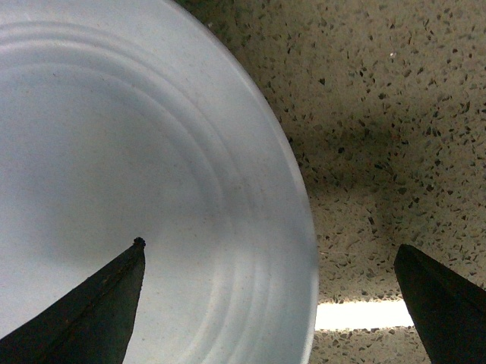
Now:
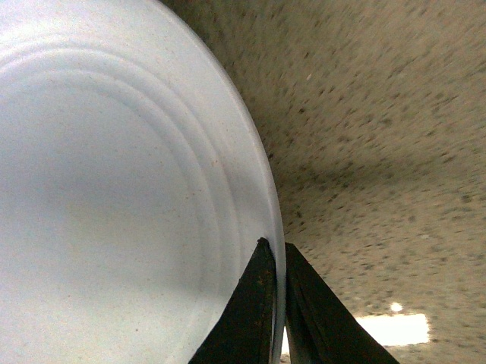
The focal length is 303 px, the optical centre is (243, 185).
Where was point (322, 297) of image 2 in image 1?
on the gripper
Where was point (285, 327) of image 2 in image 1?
on the gripper
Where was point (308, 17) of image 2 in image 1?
out of view
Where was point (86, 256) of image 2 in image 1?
hidden
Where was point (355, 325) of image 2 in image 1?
on the gripper
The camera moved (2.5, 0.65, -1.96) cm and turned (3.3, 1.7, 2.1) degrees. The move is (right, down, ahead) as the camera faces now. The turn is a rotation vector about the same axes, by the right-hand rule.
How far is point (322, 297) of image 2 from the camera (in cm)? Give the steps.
In image 1: it moves with the camera, so can't triangulate
Estimated depth: about 7.4 cm
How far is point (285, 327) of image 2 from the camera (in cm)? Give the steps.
In image 1: it moves with the camera, so can't triangulate
Estimated depth: about 8.2 cm
